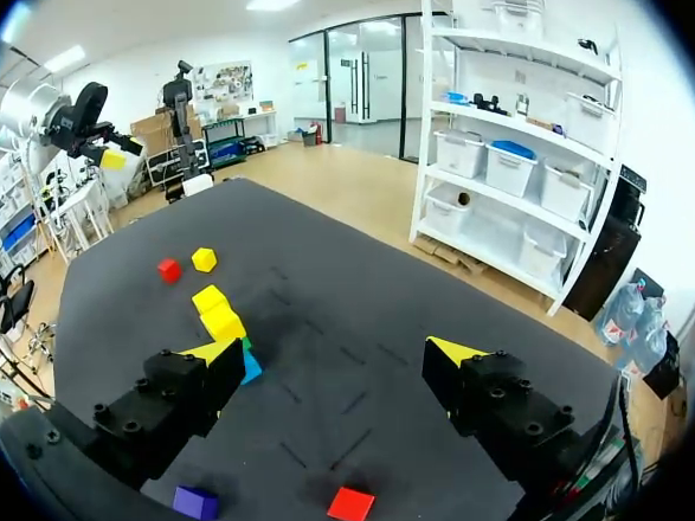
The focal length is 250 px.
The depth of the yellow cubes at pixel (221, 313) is 216 millimeters.
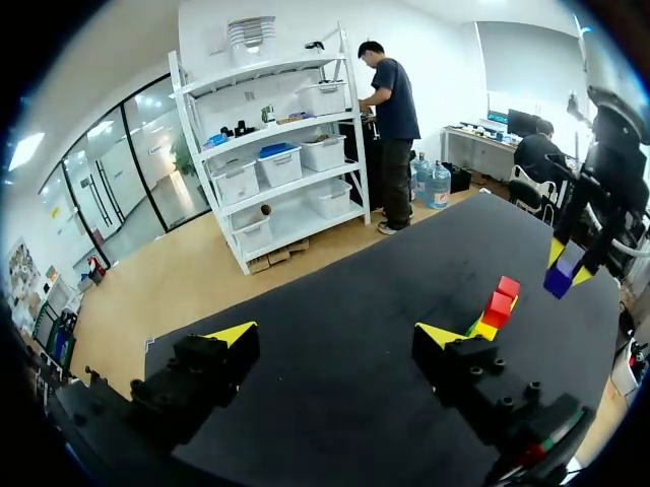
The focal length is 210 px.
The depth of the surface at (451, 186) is 2027 millimeters.
